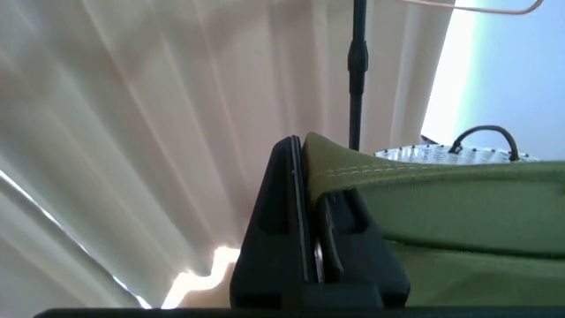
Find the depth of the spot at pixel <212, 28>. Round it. Approximately 62 centimeters.
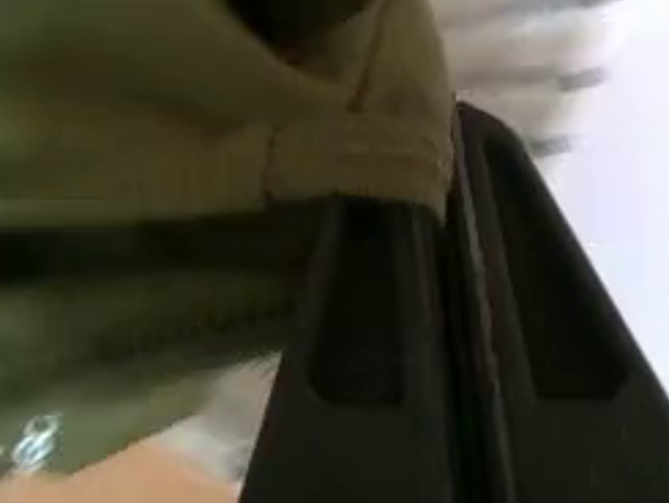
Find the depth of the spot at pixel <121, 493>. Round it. Approximately 71 centimeters.
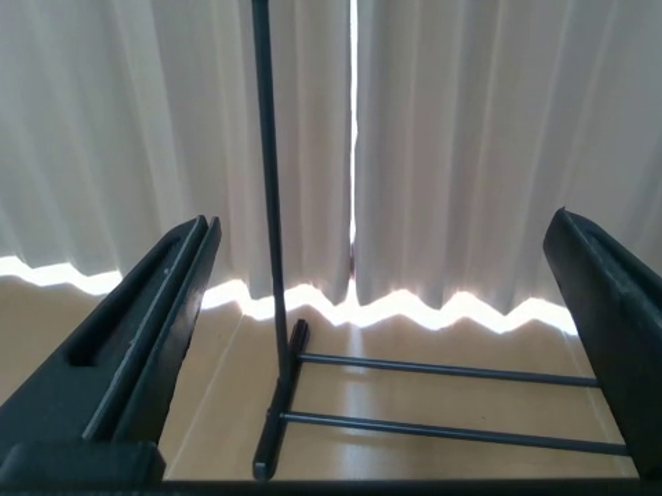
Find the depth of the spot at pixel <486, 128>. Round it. Approximately 89 centimeters.
